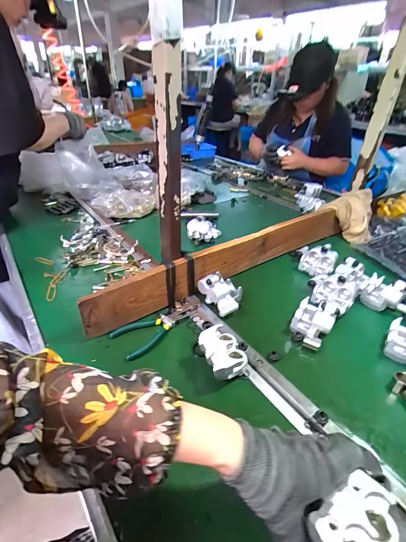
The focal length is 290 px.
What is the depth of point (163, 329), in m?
0.54
